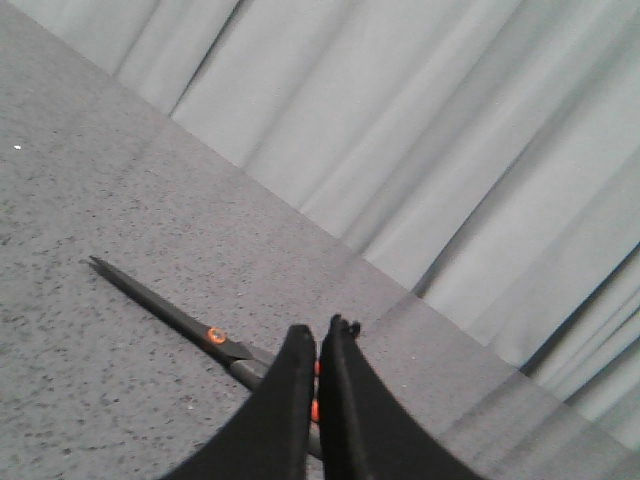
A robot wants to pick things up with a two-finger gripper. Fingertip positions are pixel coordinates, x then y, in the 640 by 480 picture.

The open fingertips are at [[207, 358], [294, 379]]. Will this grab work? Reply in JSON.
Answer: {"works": false, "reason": "slips"}

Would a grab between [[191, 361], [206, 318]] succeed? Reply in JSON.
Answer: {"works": true}

